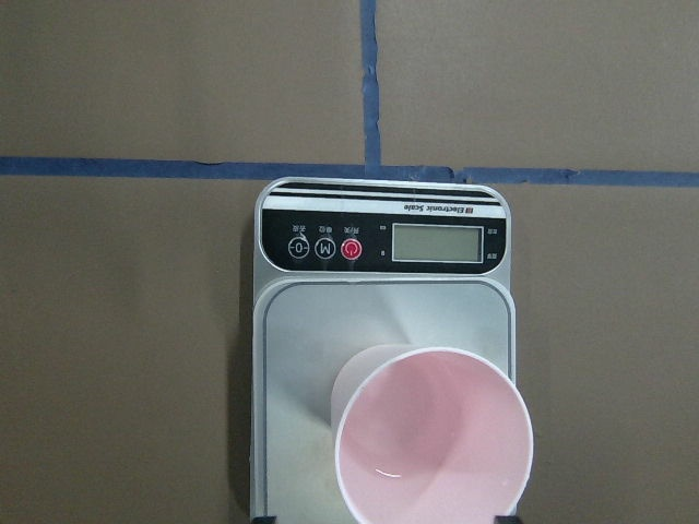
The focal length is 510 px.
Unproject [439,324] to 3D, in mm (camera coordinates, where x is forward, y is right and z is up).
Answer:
(275, 49, -32)

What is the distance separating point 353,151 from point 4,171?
0.191 m

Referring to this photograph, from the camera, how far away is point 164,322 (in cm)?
28.6

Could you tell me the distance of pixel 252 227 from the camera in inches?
11.52

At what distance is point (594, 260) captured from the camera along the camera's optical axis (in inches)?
12.74

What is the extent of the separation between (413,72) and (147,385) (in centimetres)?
23.9

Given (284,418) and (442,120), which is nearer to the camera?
(284,418)

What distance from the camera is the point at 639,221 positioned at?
329 mm

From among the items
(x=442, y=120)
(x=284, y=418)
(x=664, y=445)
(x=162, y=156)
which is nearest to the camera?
(x=284, y=418)

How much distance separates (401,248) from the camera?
0.933 ft

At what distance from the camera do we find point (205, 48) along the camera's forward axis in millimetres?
288

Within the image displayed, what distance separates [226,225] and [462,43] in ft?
0.592

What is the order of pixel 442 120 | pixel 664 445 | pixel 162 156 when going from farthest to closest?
pixel 664 445, pixel 442 120, pixel 162 156

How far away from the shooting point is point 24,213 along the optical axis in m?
0.275

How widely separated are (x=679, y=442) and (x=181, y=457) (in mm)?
316

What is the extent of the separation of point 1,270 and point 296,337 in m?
0.165

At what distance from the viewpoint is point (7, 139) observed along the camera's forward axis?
0.273 meters

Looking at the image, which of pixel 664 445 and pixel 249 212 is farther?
pixel 664 445

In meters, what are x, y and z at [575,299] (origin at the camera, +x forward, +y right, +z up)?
(0.321, 0.142, -0.022)

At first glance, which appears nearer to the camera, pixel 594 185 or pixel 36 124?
pixel 36 124

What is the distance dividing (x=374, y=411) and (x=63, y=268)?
188 mm

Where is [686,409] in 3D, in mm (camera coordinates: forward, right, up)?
(334, 222, -96)

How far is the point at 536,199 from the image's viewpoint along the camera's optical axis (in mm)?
318
